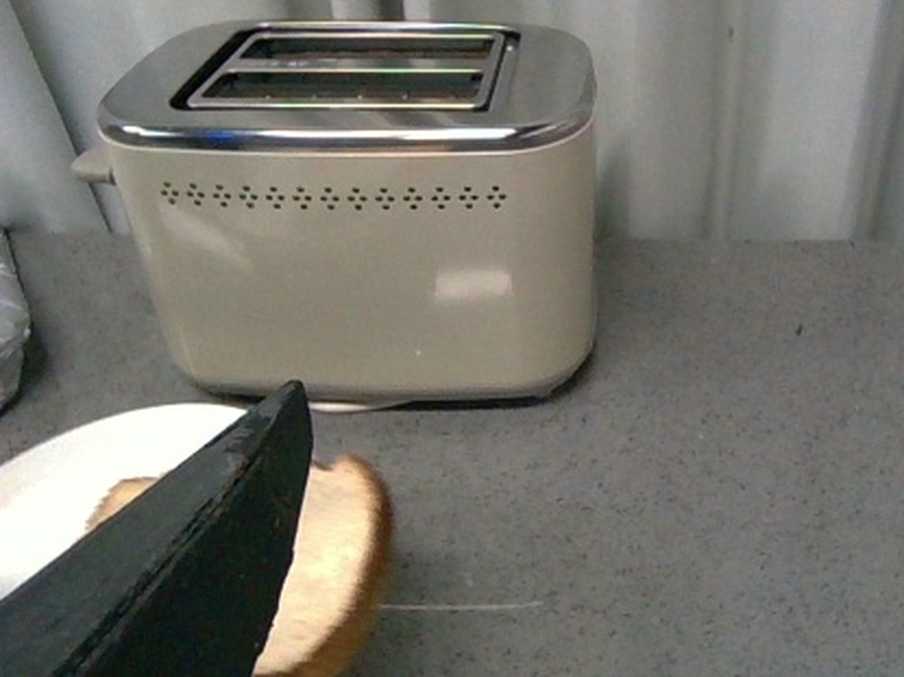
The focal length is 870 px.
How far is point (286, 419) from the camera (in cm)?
9.1
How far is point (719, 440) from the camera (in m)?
0.477
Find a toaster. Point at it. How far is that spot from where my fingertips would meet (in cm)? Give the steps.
Where the fingertips would meet: at (646, 405), depth: about 10.0 cm
Toaster: at (362, 199), depth: about 41.9 cm
Forward = object depth - fingertip depth = 41.9 - 10.0 = 31.9 cm
Right of the fingertips: about -11.2 cm
Down from the fingertips: about -2.8 cm
Distance = sqrt(forward^2 + right^2 + down^2) = sqrt(31.9^2 + (-11.2)^2 + (-2.8)^2) = 33.9 cm
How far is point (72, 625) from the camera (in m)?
0.063
